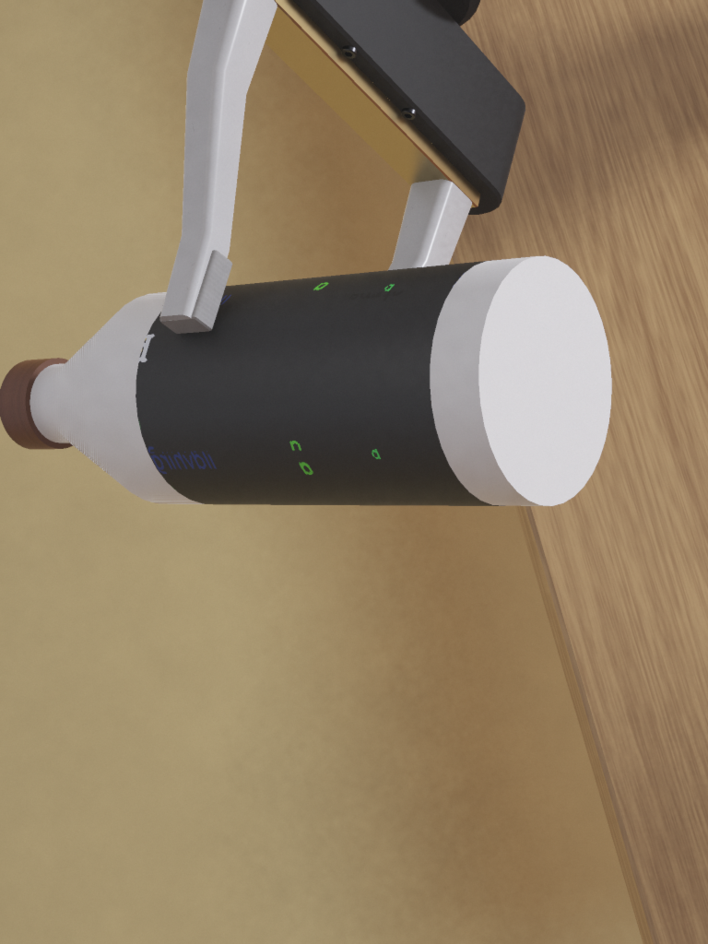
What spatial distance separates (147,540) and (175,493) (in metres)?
1.19

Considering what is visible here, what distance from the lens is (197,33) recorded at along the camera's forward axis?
51.9 centimetres

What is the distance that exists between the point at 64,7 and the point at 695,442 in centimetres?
126.9

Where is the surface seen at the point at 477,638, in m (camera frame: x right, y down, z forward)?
(0.117, 0.157, 1.684)

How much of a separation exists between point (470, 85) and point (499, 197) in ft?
0.13

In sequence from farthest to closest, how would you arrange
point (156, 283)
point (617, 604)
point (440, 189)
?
point (156, 283) > point (617, 604) > point (440, 189)

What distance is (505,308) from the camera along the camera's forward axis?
0.45 m

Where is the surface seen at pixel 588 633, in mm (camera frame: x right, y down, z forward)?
(102, 70, 774)

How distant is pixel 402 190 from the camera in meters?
1.82

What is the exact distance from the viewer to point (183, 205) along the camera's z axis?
1.683ft

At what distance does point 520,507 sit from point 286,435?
33.5 centimetres

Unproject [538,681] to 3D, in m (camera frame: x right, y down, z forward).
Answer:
(0.173, 0.197, 1.672)

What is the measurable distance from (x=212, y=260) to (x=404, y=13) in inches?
4.69

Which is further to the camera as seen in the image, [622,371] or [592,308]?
[622,371]

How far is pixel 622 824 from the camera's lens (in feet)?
2.46

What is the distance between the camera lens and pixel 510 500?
0.47m

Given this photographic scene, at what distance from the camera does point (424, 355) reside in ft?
1.49

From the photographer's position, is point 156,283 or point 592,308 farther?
point 156,283

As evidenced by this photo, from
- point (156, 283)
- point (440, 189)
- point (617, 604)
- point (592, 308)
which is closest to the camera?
point (592, 308)

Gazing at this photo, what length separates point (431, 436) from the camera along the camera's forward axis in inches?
18.02

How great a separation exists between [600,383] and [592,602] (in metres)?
0.30

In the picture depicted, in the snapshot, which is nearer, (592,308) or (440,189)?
(592,308)

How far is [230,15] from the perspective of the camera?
0.51 meters
